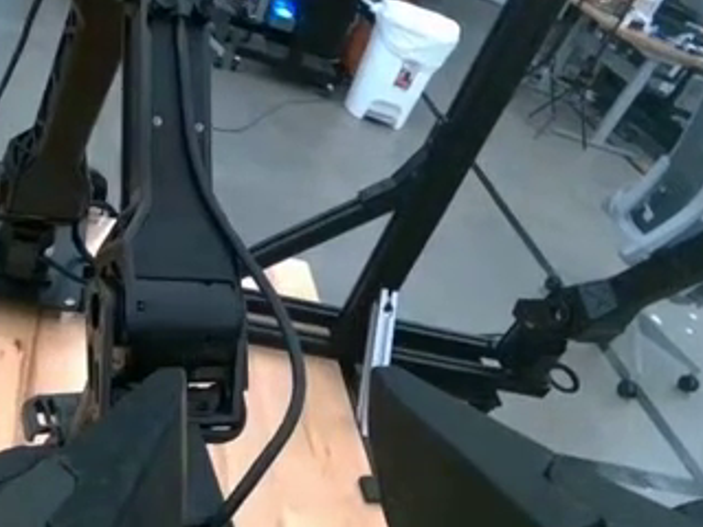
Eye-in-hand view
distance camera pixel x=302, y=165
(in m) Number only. 3.498
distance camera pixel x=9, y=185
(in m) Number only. 0.601
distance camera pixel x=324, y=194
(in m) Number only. 3.328
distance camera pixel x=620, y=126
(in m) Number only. 5.739
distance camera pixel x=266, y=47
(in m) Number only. 4.510
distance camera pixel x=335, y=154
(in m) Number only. 3.761
